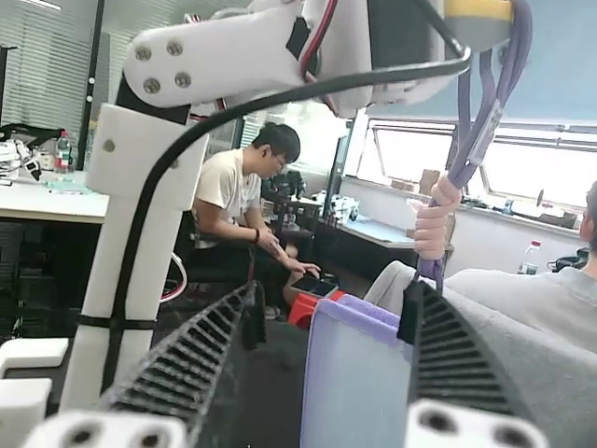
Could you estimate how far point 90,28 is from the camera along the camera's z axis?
2260mm

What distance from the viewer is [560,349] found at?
50.6 cm

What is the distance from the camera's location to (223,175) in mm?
1634

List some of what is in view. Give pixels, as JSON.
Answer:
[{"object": "pouch", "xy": [359, 374]}]

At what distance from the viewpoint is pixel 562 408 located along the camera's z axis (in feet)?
1.583

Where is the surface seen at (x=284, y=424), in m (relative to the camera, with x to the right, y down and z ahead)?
(-0.010, 0.259, 0.538)

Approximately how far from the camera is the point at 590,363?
0.484 meters

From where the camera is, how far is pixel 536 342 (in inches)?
20.57

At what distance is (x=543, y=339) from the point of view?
20.58 inches

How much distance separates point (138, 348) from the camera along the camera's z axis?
267 millimetres
